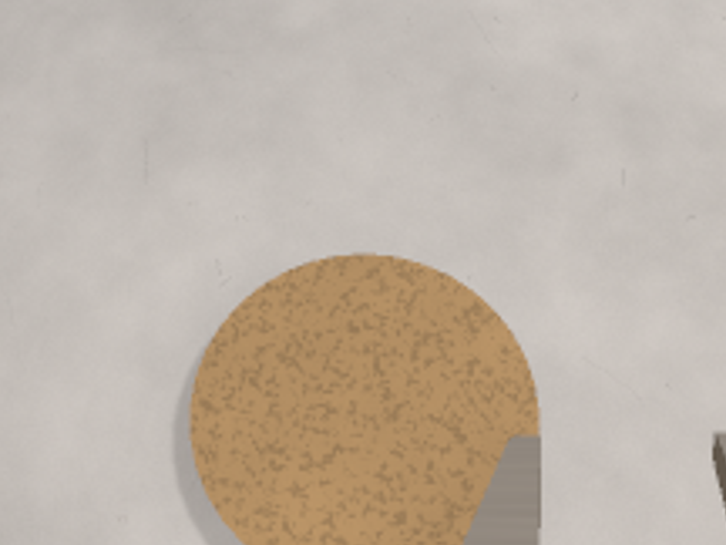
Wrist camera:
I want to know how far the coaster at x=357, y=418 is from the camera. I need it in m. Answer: Roughly 0.214 m.
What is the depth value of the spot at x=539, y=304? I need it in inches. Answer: Roughly 9.1 in.
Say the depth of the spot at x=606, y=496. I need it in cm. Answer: The spot at x=606, y=496 sits about 20.5 cm away.
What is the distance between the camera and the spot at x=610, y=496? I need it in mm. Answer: The spot at x=610, y=496 sits about 205 mm away.
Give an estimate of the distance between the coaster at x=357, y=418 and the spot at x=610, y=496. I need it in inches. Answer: Roughly 2.8 in in a straight line.
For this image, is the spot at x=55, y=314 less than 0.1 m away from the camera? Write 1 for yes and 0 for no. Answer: 0
